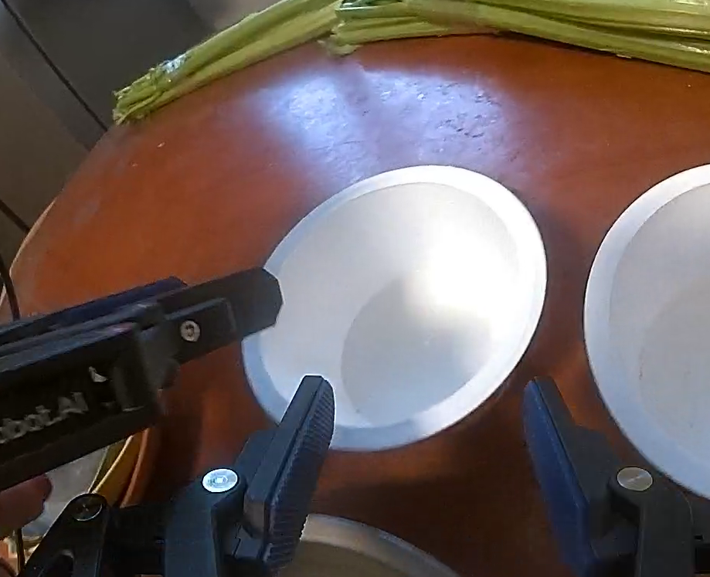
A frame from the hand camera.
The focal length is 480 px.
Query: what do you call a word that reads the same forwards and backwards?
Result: it's called a palindrome, like 'level'.
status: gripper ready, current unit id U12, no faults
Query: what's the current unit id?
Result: it's U12.
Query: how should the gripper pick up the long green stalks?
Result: grip them gently around the middle of the bunch so they don't snap or get crushed.
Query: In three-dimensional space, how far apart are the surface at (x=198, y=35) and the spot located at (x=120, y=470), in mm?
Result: 1381
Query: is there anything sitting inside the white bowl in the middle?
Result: no, that bowl is empty.
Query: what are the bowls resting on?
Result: they're on a shiny reddish-brown tabletop with a curved edge.
